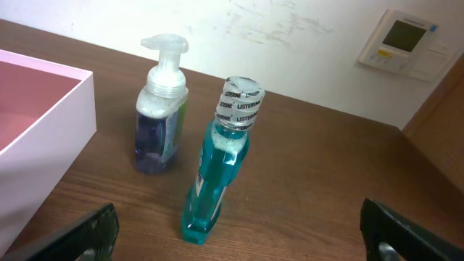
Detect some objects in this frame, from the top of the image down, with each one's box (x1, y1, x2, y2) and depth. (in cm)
- white wall thermostat: [359, 9, 438, 74], 55.7 cm
- blue soap pump bottle: [135, 34, 188, 174], 25.7 cm
- pink and white box: [0, 50, 96, 257], 31.7 cm
- teal mouthwash bottle: [181, 76, 265, 244], 18.4 cm

